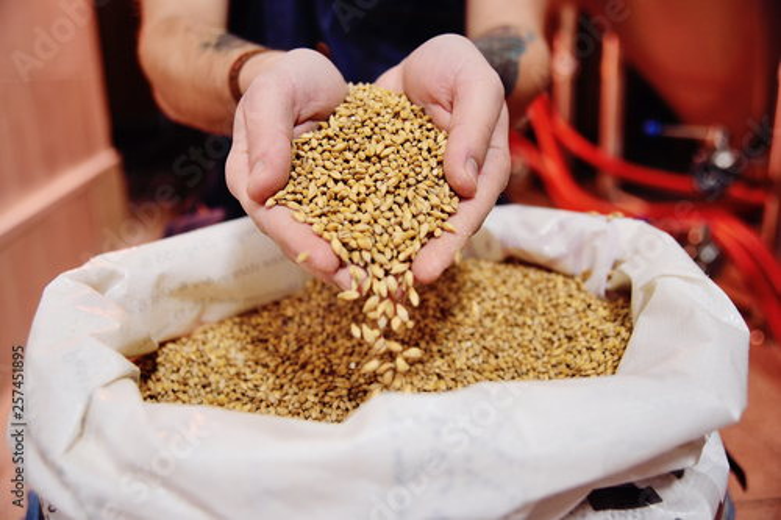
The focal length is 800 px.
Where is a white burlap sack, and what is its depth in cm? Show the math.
Location: (388, 431)
Endpoints: (32, 406), (744, 375)
Apparent size = sqrt((744 - 32)^2 + (406 - 375)^2) = 713 px
Real size: about 47.0 cm
Depth = focal length * real size / apparent size = 800 * 47.0 / 713 = 52.7 cm
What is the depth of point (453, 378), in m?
0.681
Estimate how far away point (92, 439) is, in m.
0.537
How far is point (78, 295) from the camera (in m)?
0.631
